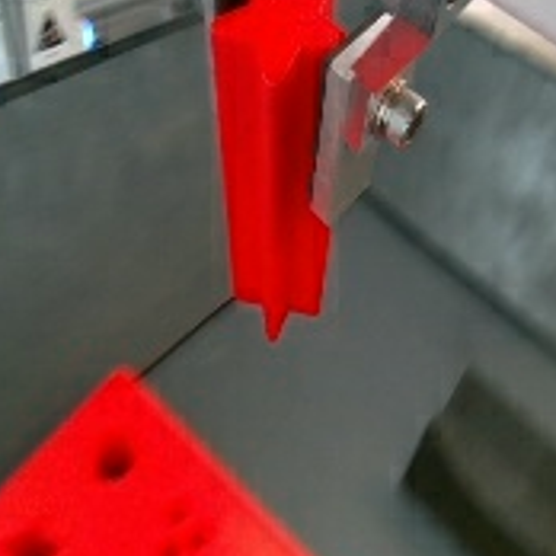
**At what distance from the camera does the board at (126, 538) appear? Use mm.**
Estimated at 334 millimetres.

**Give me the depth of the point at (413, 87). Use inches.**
Around 25.0 inches.

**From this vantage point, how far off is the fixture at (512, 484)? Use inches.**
About 17.8 inches from the camera.

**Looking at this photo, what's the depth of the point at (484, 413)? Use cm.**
About 46.8 centimetres from the camera.

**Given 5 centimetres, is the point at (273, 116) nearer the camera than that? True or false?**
False.

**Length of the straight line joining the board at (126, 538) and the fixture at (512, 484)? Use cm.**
I get 32.6 centimetres.

